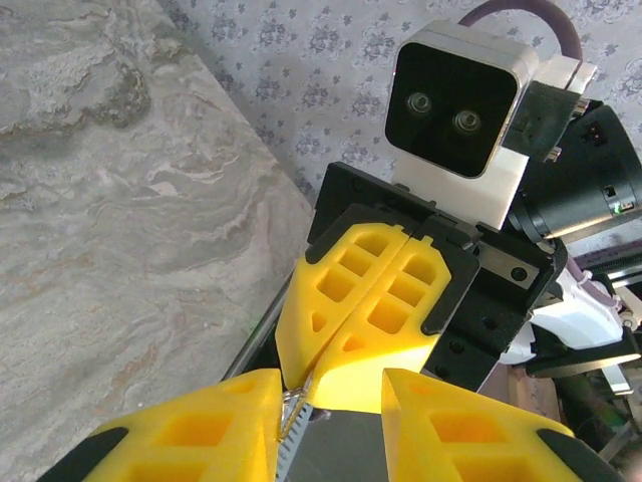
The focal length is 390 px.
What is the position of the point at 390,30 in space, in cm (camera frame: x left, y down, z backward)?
(-9.9, -29.0, -54.0)

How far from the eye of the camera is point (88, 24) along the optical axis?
0.472 metres

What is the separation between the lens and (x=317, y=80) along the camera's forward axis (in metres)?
0.618

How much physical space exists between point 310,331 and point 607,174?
14.4 centimetres

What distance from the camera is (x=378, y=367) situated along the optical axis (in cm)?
10.4

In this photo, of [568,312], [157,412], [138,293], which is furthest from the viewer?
[138,293]

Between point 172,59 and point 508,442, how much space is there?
2.049 ft

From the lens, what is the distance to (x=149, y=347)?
0.392m

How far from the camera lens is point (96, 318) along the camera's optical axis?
1.194ft

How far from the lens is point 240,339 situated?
0.478 metres

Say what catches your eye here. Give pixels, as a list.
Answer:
- padlock (292, 396)

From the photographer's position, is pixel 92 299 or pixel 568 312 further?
pixel 92 299

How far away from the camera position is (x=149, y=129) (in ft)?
1.597

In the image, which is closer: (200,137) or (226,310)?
(226,310)

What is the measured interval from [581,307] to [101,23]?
61.0cm

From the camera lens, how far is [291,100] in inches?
25.69

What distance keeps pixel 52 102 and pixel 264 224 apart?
292 millimetres

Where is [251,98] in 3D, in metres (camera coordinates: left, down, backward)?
(0.117, -0.245, -0.677)
